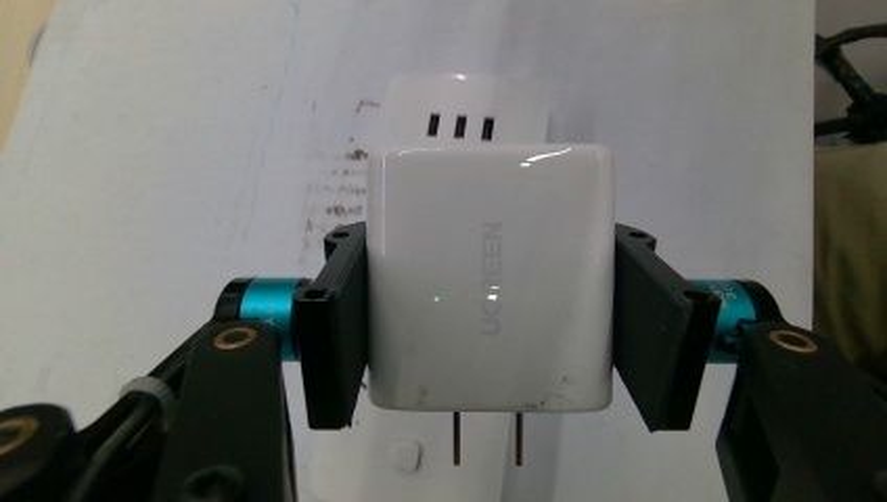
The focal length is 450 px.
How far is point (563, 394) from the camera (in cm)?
9.0
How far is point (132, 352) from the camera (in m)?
0.259
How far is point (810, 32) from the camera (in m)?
0.249
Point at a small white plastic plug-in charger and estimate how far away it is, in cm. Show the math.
Location: (490, 208)
Endpoints: (369, 243), (613, 243)
Span in pixels = 613 - 369 = 244 px
Actual span ≈ 4.9 cm
Depth = focal length × actual span / span in pixels = 450 × 4.9 / 244 = 9.0 cm
